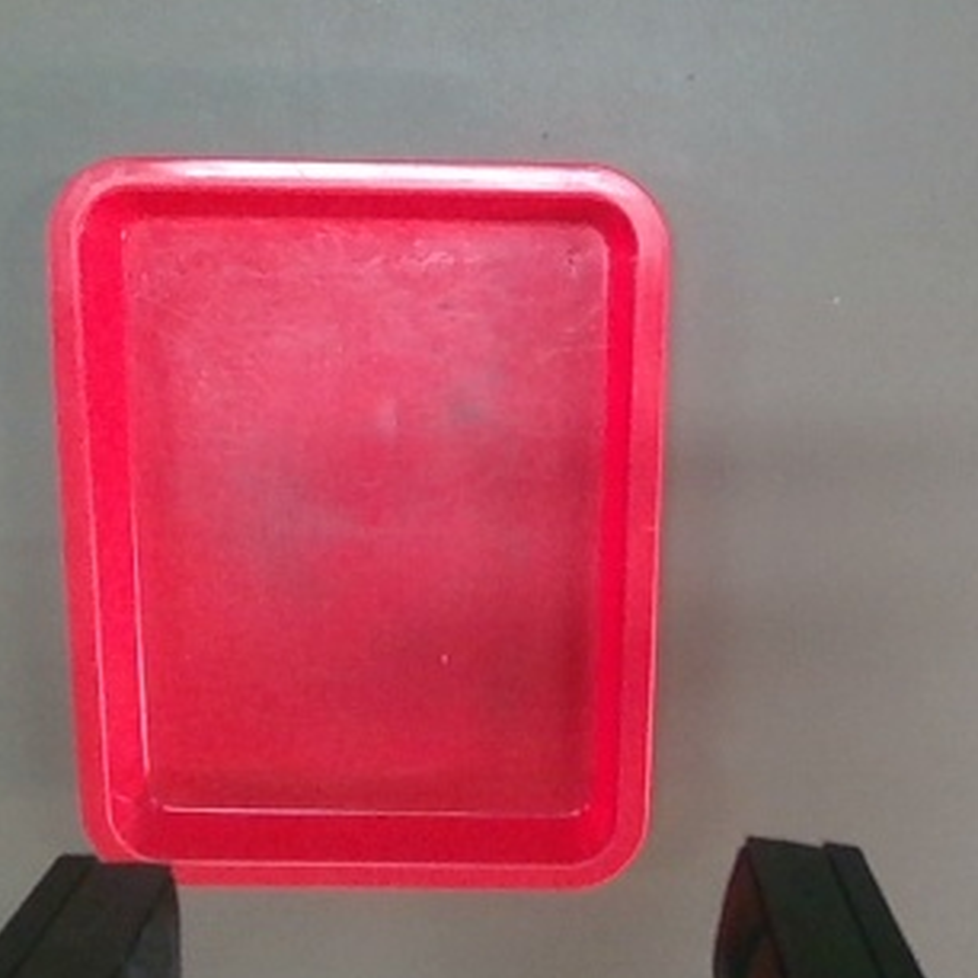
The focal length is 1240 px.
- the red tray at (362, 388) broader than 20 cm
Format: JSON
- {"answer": true}
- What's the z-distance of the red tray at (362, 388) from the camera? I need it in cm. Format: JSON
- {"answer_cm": 56.6}
